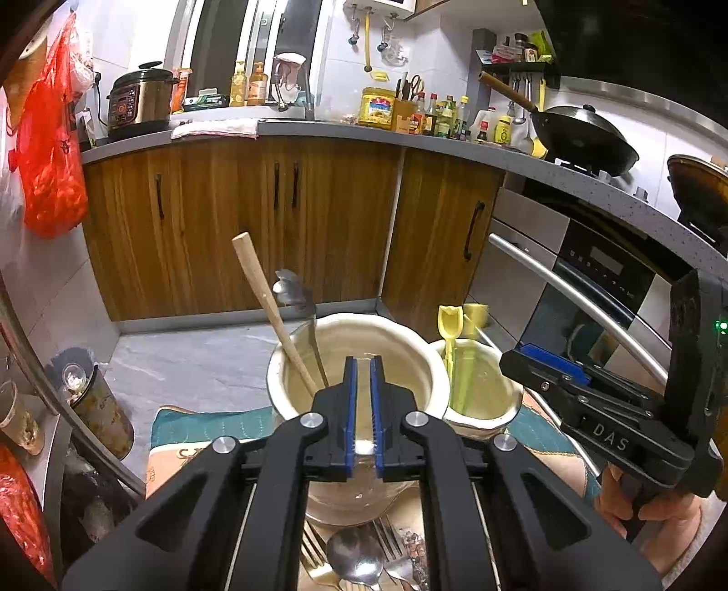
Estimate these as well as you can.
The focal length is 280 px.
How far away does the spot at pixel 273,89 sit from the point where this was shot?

Estimated at 107.4 centimeters.

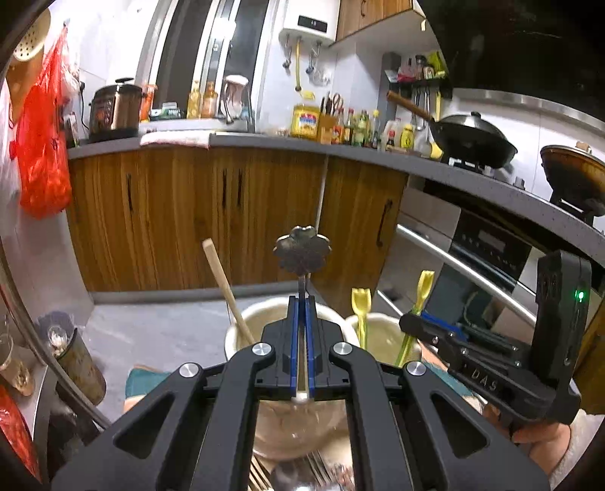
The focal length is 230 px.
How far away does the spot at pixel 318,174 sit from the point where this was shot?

Estimated at 100.8 centimeters.

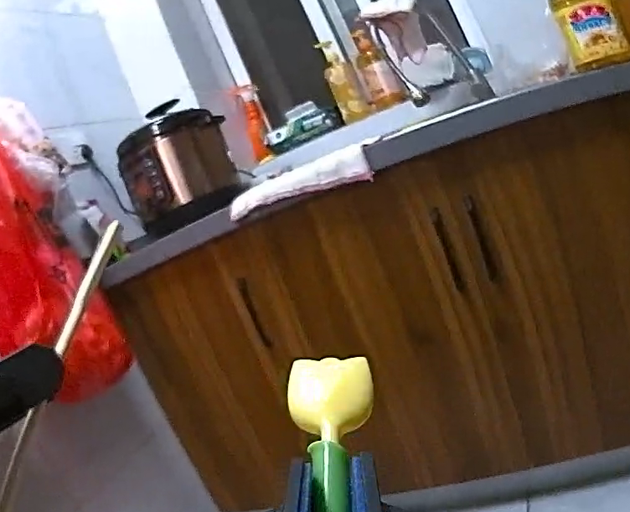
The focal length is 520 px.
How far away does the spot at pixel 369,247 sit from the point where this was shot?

Estimated at 92.7 centimeters.

